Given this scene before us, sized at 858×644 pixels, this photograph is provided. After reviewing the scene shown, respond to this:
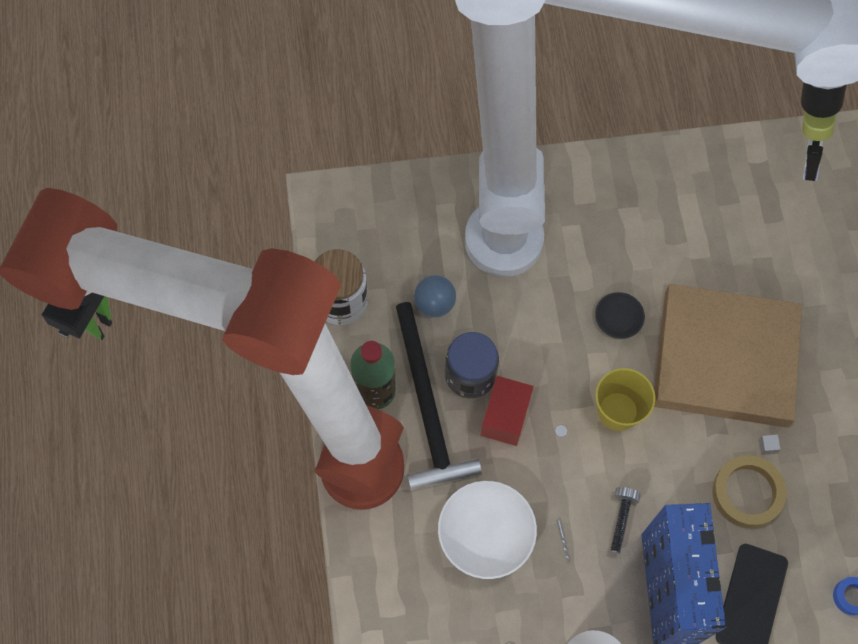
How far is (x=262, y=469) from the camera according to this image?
2.834 m

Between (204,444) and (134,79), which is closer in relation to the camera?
(204,444)

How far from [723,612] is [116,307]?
1724mm

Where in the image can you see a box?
[683,575]

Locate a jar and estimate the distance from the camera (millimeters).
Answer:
(350,288), 1954 millimeters

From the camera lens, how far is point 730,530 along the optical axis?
1.948 m

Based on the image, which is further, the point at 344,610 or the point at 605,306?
the point at 605,306

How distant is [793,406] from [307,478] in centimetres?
120.1

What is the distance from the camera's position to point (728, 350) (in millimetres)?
2008

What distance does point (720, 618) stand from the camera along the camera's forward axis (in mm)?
1705

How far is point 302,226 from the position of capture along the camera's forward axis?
2.118 meters

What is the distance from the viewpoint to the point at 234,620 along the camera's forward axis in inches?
107.04

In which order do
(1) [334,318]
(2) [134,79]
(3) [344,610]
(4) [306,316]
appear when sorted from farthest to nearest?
(2) [134,79] → (1) [334,318] → (3) [344,610] → (4) [306,316]

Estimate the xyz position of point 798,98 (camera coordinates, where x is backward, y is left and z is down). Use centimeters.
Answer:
(-317.6, -90.5, -54.7)

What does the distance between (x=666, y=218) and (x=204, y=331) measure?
48.40 inches

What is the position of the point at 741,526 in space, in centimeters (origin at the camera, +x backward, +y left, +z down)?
(-194.7, -47.0, 30.7)

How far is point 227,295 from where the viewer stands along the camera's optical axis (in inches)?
55.15

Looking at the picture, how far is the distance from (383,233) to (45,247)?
759 millimetres

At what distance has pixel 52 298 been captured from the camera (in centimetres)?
149.5
